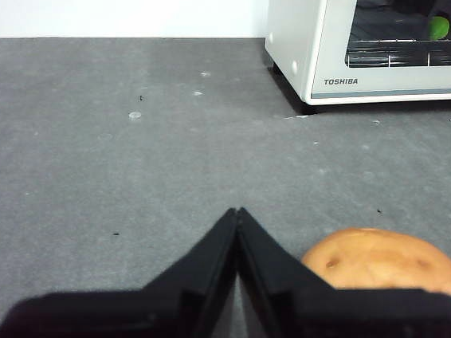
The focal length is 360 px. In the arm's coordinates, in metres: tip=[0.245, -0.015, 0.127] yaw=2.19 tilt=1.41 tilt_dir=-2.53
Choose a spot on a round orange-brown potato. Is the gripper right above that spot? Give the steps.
Round orange-brown potato: at (354, 258)
Where the gripper would land: below the image
Error right in the image ≈ 0.065 m
Error up in the image ≈ 0.047 m
Image right, in the arm's axes = (cos(yaw), sin(yaw)) = (cos(2.19), sin(2.19)) = (-0.580, 0.814)
Image up, in the arm's axes = (-sin(yaw), cos(yaw)) = (-0.814, -0.580)
Move = error right * image right + error up * image up = 0.065 * (-0.580, 0.814) + 0.047 * (-0.814, -0.580) = (-0.076, 0.026) m
Goal = tip + move = (0.245, -0.015) + (-0.076, 0.026) = (0.169, 0.011) m
Length of the move = sqrt((-0.076)^2 + 0.026^2) = 0.080 m
Lined up (within 0.02 m)? 0.080 >= 0.02, so no
